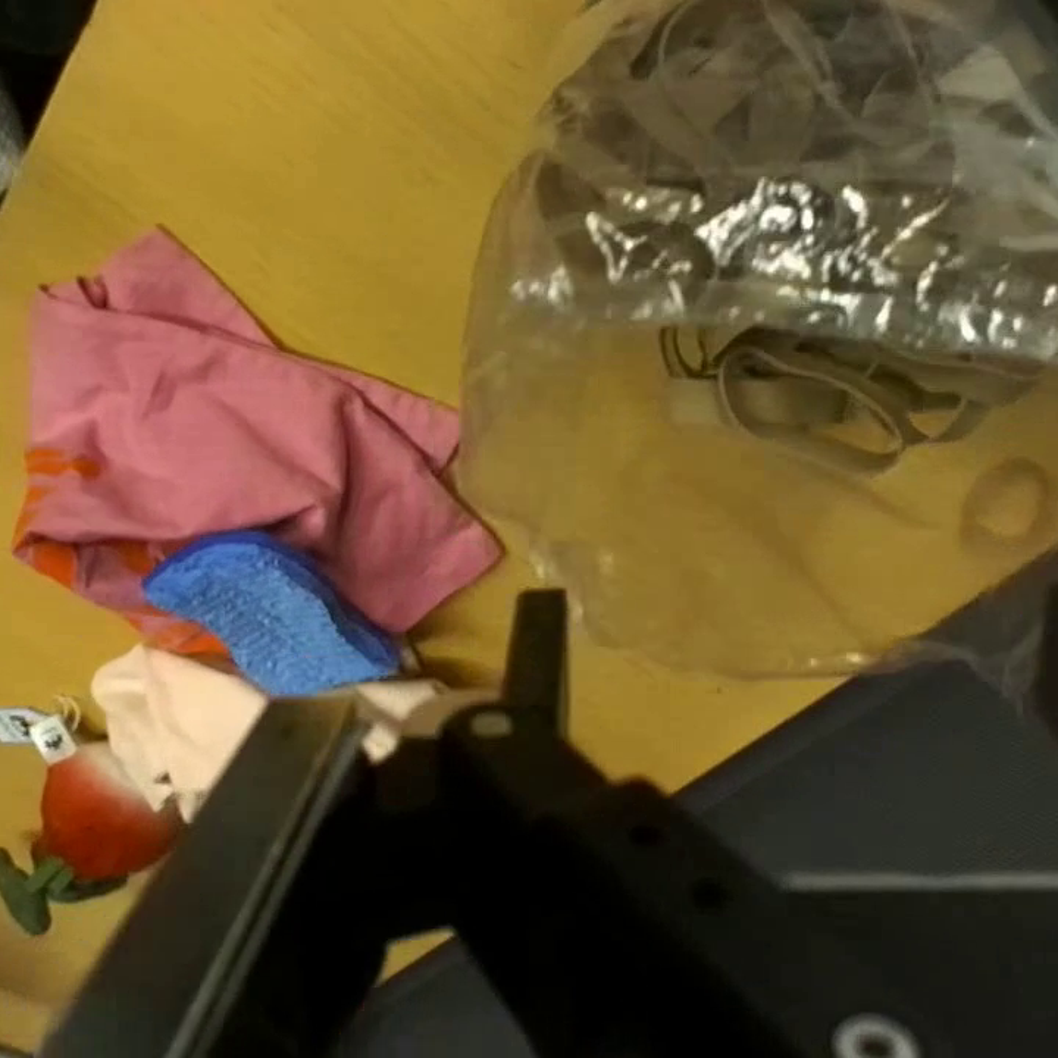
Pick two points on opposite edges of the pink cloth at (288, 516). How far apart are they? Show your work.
True span ~ 21.0 cm
Endpoints: (32, 358), (434, 607)
Span in the image = sqrt((434 - 32)**2 + (607 - 358)**2) = 473 px
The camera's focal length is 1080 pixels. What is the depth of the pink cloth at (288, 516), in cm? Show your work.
Distance from the camera = focal length * true span / span in the image = 1080 * 21.0 / 473 = 47.9 cm
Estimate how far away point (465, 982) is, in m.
0.796
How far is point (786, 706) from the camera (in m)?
0.595
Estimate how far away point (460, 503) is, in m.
0.518
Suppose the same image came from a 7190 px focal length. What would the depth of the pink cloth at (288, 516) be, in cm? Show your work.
Distance from the camera = focal length * true span / span in the image = 7190 * 21.0 / 473 = 319.2 cm
